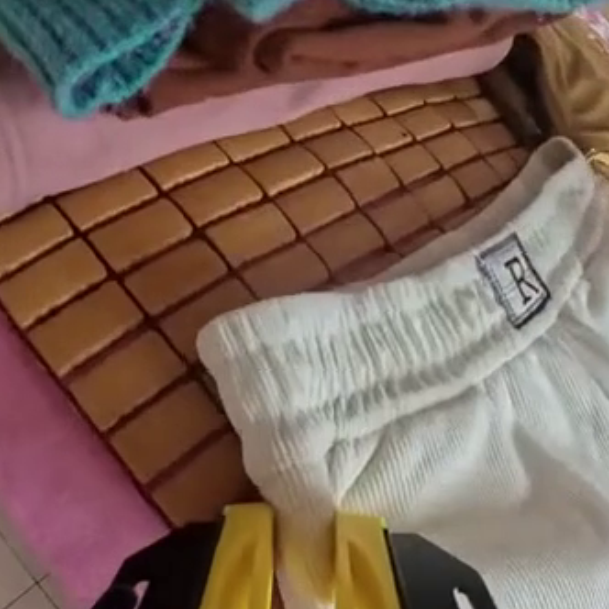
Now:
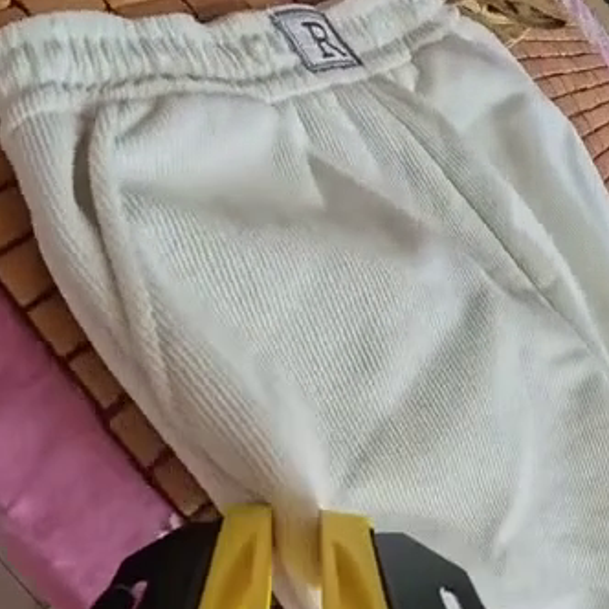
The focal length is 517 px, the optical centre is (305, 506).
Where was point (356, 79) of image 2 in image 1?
[550, 324]
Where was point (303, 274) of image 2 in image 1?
[529, 586]
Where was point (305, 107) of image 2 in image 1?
[512, 375]
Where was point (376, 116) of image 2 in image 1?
[571, 372]
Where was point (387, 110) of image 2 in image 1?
[580, 363]
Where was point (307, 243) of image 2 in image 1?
[532, 553]
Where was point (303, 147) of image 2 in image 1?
[519, 430]
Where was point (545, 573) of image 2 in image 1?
out of view
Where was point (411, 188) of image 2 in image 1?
[603, 453]
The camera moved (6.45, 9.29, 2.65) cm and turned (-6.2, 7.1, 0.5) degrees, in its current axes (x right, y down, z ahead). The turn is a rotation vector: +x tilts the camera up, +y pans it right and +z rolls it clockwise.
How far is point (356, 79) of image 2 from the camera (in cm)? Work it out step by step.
In image 1: (550, 324)
Lens distortion: too large to triangulate
Depth ≈ 19.9 cm
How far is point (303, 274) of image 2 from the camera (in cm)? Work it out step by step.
In image 1: (529, 586)
Lens distortion: too large to triangulate
Depth ≈ 17.6 cm
